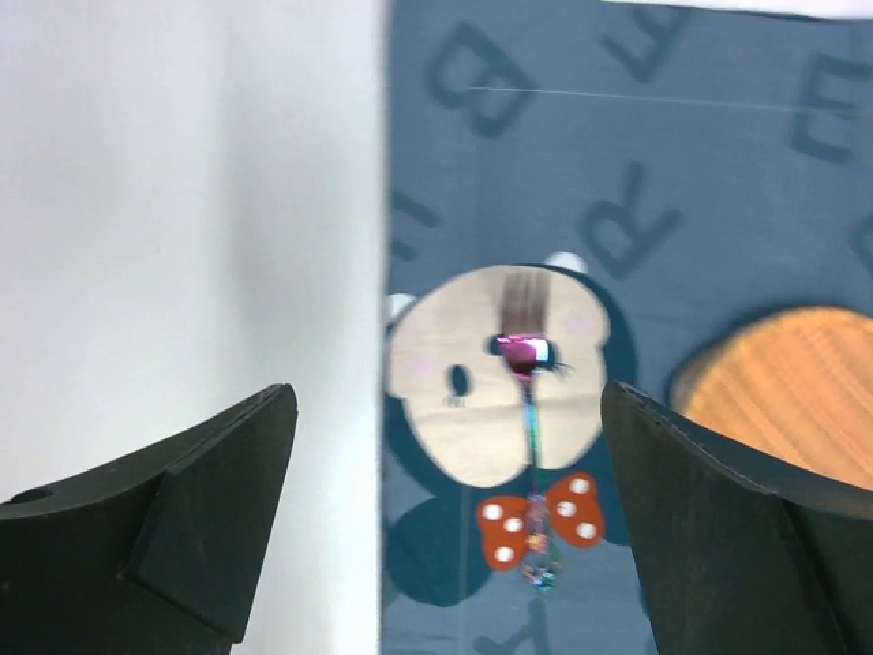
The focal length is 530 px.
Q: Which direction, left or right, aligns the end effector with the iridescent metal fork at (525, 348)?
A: Horizontally, the iridescent metal fork at (525, 348) is offset from the gripper to the right.
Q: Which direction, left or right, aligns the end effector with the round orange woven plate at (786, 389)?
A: Horizontally, the round orange woven plate at (786, 389) is offset from the gripper to the right.
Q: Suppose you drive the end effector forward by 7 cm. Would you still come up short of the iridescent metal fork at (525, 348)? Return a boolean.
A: true
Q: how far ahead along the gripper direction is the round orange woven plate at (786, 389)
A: The forward offset of the round orange woven plate at (786, 389) from the gripper's fingertips along the gripper's pointing direction is 10.3 cm.
